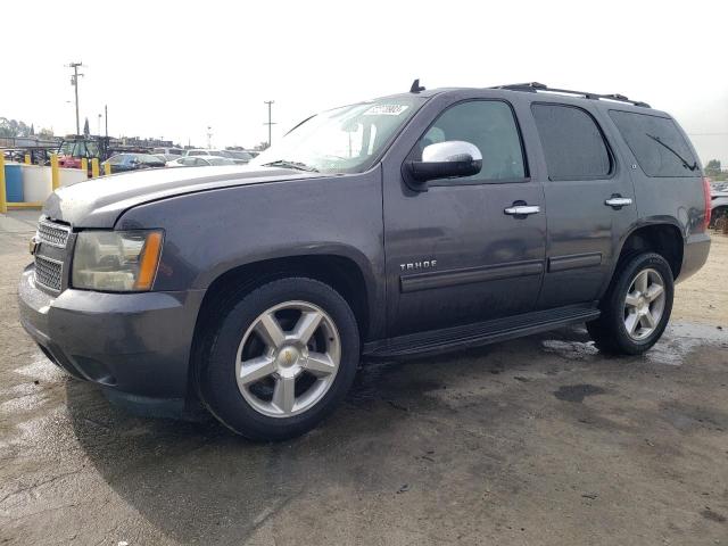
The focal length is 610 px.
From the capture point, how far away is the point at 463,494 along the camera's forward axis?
2.54 meters

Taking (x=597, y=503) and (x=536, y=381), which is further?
(x=536, y=381)

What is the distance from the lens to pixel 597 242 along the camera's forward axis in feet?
13.3

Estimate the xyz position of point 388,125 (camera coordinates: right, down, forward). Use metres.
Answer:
(0.13, -0.81, 3.38)

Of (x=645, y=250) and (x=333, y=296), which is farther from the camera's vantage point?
(x=645, y=250)

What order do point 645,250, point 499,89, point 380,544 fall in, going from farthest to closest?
1. point 645,250
2. point 499,89
3. point 380,544

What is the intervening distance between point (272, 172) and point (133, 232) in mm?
833

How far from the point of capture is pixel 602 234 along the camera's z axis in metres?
4.07

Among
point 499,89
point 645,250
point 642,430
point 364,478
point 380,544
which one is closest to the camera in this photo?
point 380,544

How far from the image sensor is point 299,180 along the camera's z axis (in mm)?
2912

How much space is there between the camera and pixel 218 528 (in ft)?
7.41

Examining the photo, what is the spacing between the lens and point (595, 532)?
229cm

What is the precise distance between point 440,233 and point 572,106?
1680mm

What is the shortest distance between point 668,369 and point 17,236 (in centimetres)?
986

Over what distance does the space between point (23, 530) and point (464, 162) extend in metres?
2.44

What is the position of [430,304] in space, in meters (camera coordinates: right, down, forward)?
(0.36, 0.17, 3.30)

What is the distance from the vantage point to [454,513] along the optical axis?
7.84 feet

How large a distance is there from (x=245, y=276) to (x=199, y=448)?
32.9 inches

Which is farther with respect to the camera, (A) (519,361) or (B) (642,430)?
(A) (519,361)

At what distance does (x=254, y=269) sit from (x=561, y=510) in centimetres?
165

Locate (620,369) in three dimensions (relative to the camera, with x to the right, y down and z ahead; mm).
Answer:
(1790, 671, 4285)

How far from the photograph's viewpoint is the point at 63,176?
661 inches

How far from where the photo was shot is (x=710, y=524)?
2369 mm
